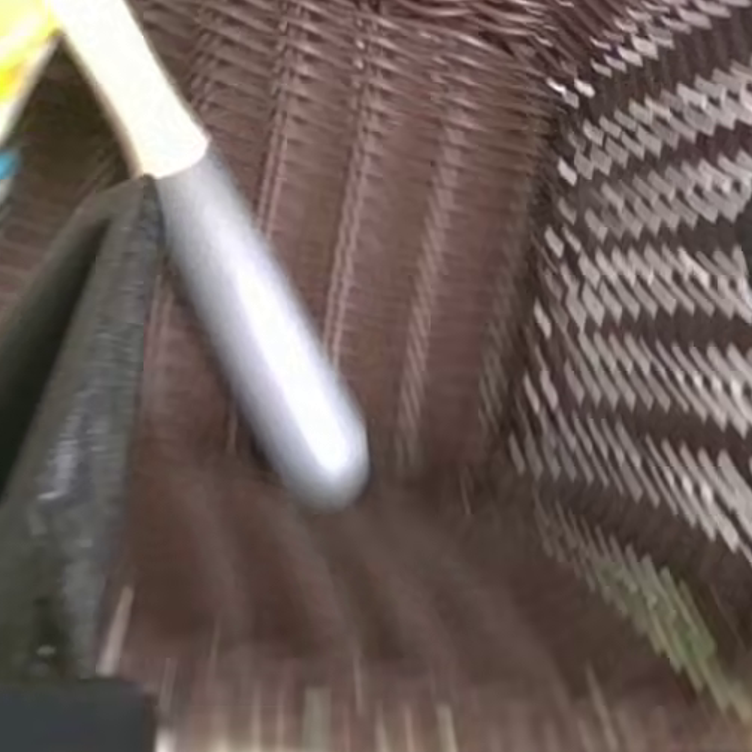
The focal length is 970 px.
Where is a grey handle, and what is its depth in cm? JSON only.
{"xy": [293, 398], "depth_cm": 22.5}
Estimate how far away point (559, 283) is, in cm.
27.0
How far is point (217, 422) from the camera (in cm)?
24.3
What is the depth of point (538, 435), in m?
0.26
